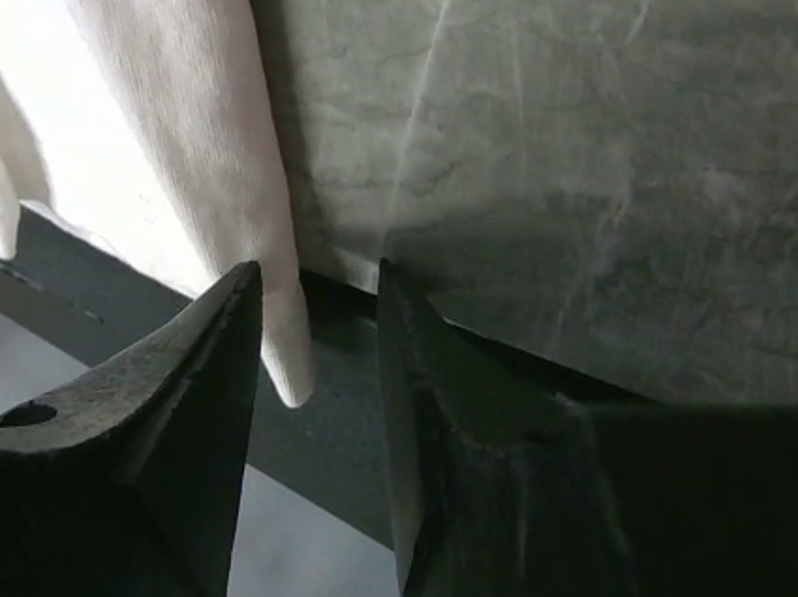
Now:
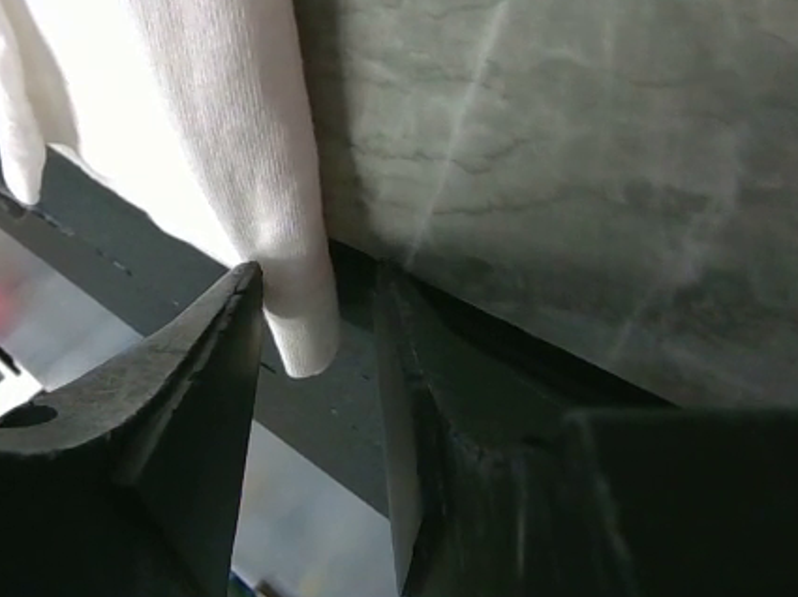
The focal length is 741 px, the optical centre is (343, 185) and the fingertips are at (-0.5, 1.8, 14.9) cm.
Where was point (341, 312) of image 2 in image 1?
[313, 334]
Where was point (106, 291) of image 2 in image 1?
[76, 342]
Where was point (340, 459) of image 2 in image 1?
[320, 482]
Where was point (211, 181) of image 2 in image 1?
[197, 221]
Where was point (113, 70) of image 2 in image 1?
[87, 127]
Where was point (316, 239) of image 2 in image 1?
[292, 262]
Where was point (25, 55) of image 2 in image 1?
out of view
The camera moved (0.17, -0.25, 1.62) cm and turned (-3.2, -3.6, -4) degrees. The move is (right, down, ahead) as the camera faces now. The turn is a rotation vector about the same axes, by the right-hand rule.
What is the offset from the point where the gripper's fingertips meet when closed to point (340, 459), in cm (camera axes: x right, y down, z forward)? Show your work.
Match in image 1: (320, 482)
Lens distortion: small
Corrected for the turn = (320, 482) rotated by (3.2, 3.6, 4) degrees = (348, 434)
Shift in y = 434 - 459 = -25 px
Pixels from centre = 434 - 185 = 249 px
Depth = (focal length * move down - pixels from centre * move ahead) / shift = (741 * (-0.25) - 249 * 1.62) / (-25) = (-185.25 - 403.38) / (-25) = -588.63 / (-25) = 23.5 cm
Right of the camera = (x - centre x) * depth / focal length = (340 - 343) * 23.5 / 741 = -0.1 cm
Down from the camera = (y - centre y) * depth / focal length = (459 - 185) * 23.5 / 741 = 8.7 cm
Offset = (right, down, depth) - fingertips = (-0.1, 8.7, 23.5) - (-0.5, 1.8, 14.9) = (0.4, 6.9, 8.6) cm
Between the fingers? no
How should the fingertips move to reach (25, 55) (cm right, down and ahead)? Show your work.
Match in image 1: out of view, so can't triangulate
Depth by eye: about 19.0 cm
Right of the camera = (x - centre x) * depth / focal length = (25 - 343) * 19.0 / 741 = -8.2 cm
Down from the camera = (y - centre y) * depth / focal length = (55 - 185) * 19.0 / 741 = -3.3 cm
Offset = (right, down, depth) - fingertips = (-8.2, -3.3, 19.0) - (-0.5, 1.8, 14.9) = (-7.7, -5.1, 4.1) cm
Between the fingers? no
